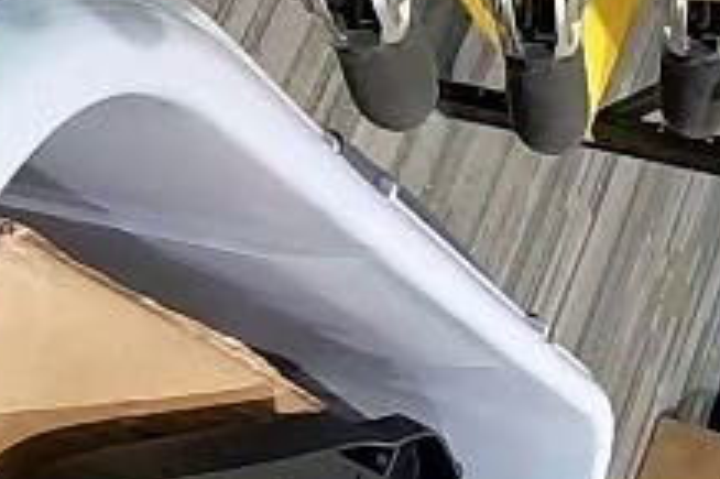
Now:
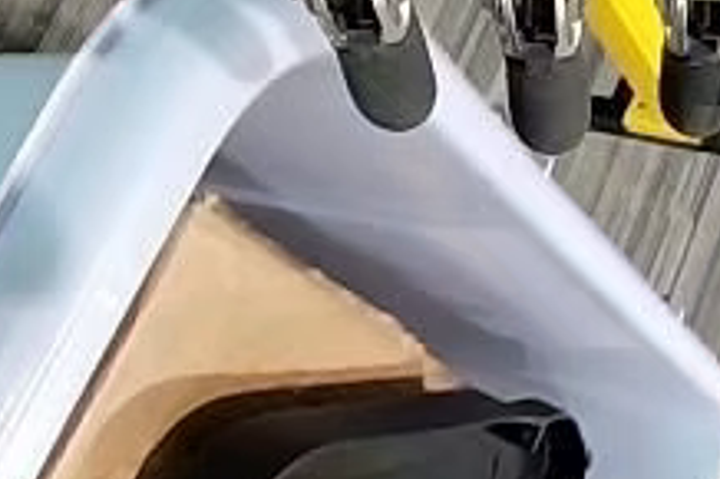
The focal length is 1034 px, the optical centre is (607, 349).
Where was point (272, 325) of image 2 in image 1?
[96, 356]
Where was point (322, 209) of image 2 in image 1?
[159, 229]
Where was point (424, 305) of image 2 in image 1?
[273, 326]
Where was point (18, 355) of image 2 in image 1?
out of view
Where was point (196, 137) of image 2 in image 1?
out of view
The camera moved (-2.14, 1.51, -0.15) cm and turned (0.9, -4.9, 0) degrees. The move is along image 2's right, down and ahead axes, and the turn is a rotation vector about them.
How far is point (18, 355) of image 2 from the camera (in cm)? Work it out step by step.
In image 1: out of view, so can't triangulate
Depth by eye: about 20.3 cm
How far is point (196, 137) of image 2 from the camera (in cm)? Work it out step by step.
In image 1: out of view, so can't triangulate
Depth by eye: about 22.1 cm
